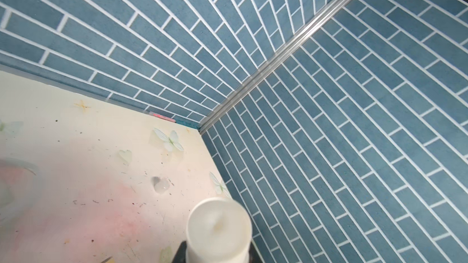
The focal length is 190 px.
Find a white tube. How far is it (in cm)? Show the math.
Location: (219, 226)
Opposite edges: (187, 244), (249, 245)
Apparent size = √((249 − 187)² + (245 − 244)²) = 62 px
Actual size ≈ 2.2 cm
Distance = focal length × actual size ÷ apparent size = 190 × 2.2 ÷ 62 = 6.7 cm
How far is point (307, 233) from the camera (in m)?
0.623
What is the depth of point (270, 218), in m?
0.689
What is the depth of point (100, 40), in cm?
40.1
